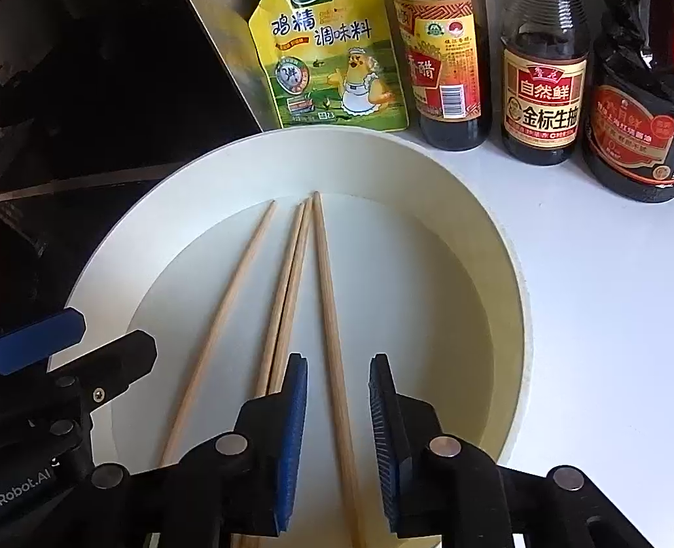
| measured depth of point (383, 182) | 25.8 centimeters |
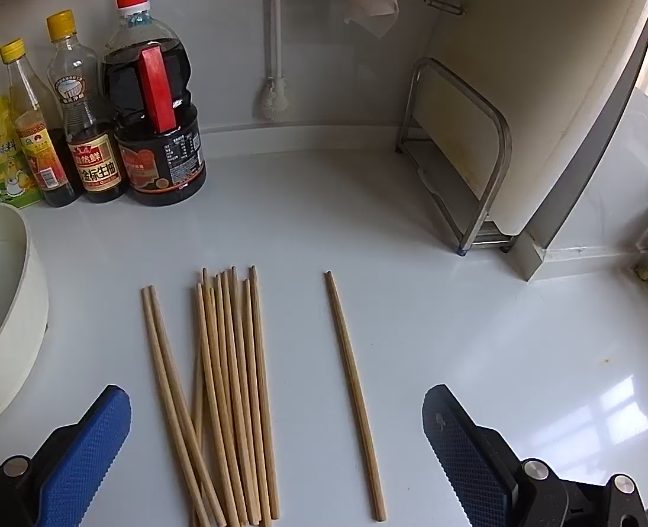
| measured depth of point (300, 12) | 36.8 centimeters |
